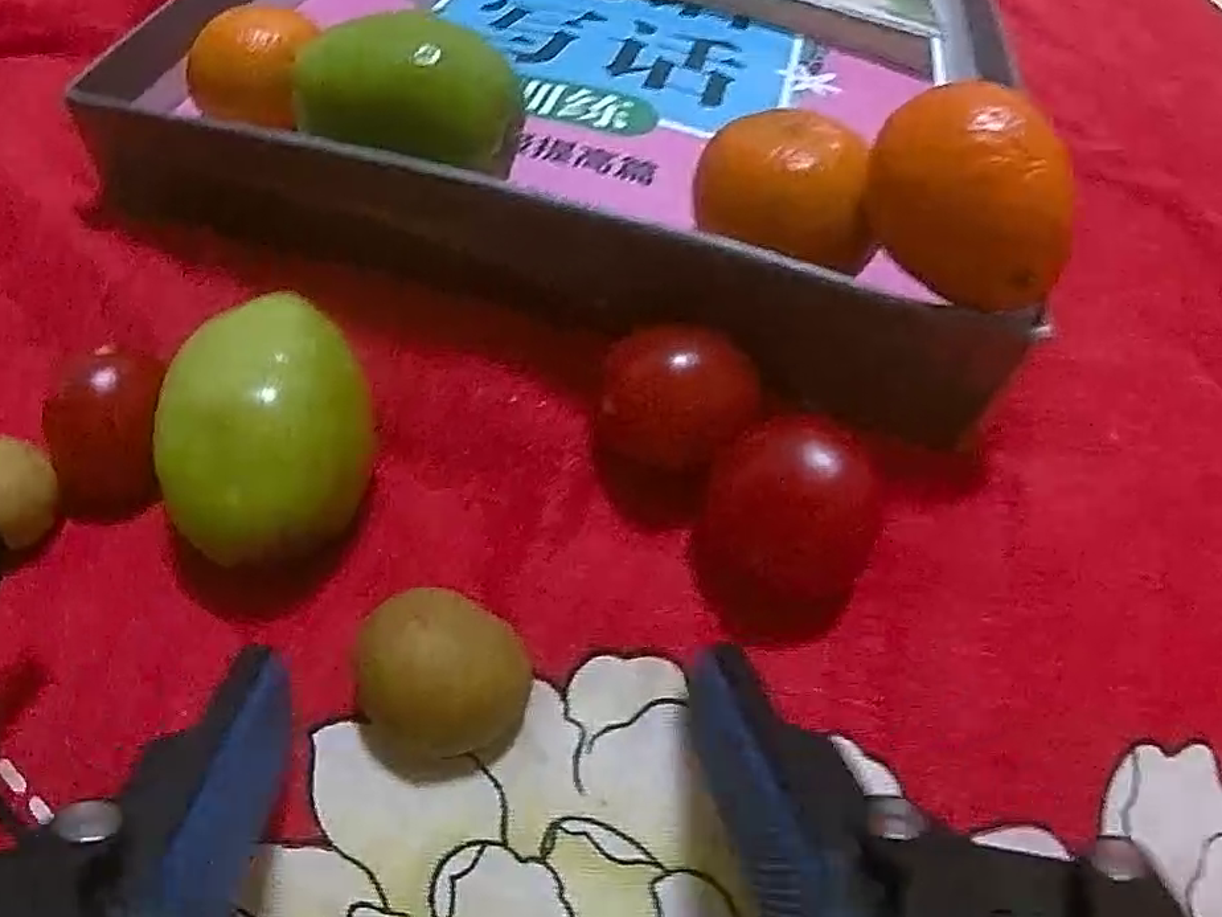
For the green fruit located at x=265, y=445, the width is 4 centimeters.
Relative to the camera, the green fruit located at x=265, y=445 sits at a depth of 13 centimeters.
Looking at the grey tray located at x=903, y=367 and the orange located at x=970, y=200, what sits nearer the lens is the orange.
